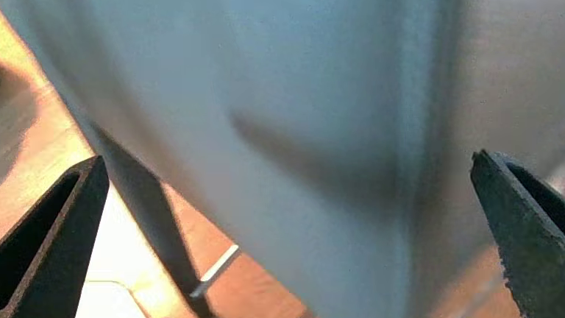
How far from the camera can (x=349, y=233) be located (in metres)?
0.163

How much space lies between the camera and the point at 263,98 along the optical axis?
0.139 m

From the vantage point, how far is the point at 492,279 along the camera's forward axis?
778 mm

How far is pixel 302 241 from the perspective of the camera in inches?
7.78

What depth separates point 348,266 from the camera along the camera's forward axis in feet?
0.599

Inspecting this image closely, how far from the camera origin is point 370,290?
0.185 metres

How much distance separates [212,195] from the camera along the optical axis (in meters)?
0.252

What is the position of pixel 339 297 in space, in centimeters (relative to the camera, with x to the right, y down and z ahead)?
(2.6, 6.4, 21.4)

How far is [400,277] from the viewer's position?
0.533ft

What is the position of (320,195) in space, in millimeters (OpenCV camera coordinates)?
(13, 12, 158)

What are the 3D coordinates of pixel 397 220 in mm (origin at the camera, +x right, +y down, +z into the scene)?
(34, 18, 139)

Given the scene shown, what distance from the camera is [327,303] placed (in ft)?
0.761
